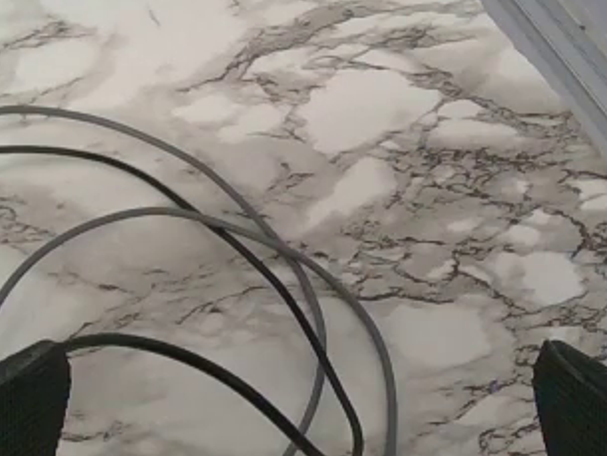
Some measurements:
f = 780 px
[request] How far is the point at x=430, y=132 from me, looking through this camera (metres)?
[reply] Approximately 0.301 m
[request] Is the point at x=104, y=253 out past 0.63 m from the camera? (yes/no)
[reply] No
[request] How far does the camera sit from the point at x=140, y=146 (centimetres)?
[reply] Approximately 29.3 cm
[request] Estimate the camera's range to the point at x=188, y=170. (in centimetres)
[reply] Approximately 28.6 cm
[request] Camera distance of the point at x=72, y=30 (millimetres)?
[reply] Approximately 334 mm
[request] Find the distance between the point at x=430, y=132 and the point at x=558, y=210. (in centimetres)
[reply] Approximately 5.6 cm
